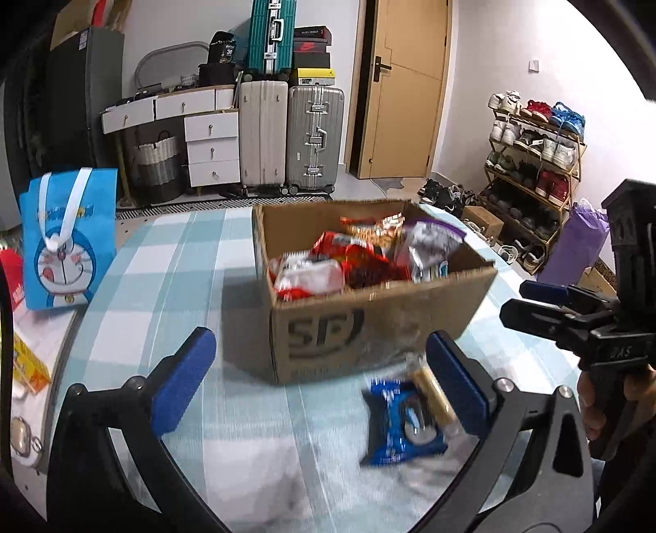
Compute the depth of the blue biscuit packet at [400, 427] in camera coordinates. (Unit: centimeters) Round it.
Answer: 20 cm
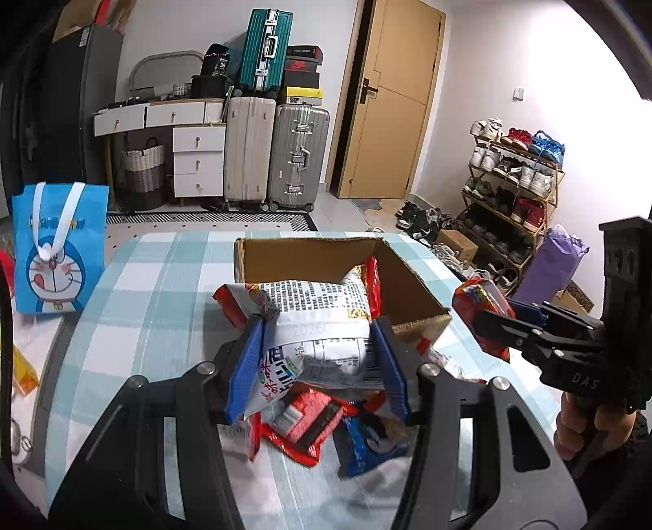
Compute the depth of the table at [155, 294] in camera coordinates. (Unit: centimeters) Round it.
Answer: 41 cm
